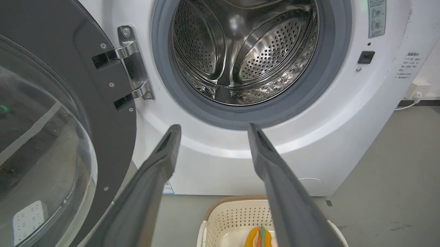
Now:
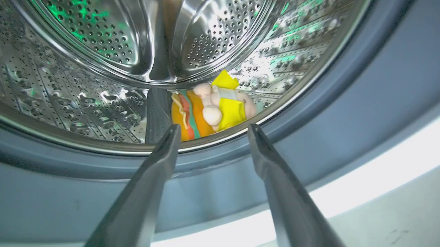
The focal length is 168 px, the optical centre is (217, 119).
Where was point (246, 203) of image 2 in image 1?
[260, 119]
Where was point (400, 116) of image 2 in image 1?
[317, 79]
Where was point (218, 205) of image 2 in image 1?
[248, 120]
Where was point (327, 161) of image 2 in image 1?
[295, 102]
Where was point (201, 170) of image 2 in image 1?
[242, 112]
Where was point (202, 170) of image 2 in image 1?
[243, 112]
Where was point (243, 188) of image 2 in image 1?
[260, 116]
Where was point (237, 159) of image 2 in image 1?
[259, 108]
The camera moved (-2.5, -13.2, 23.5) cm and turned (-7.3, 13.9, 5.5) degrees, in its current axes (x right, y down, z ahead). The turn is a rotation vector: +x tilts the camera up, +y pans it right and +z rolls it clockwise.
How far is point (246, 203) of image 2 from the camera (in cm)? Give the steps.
Same point in image 1: (260, 119)
Lens distortion: small
With the camera's turn undone = (260, 119) rotated by (7.3, -13.9, -5.5) degrees = (217, 96)
Parallax in y = 96 - 203 = -107 px
Pixels from centre = 96 - 119 = -23 px
Depth = (focal length · move down - pixels from centre · move ahead) / parallax = (168 · (-13.2) - (-23) · 23.5) / (-107) = (-2217.6 - (-540.5)) / (-107) = -1677.1 / (-107) = 15.7 cm
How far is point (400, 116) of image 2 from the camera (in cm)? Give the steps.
Same point in image 1: (317, 79)
Lens distortion: too large to triangulate
Depth ≈ 11.0 cm
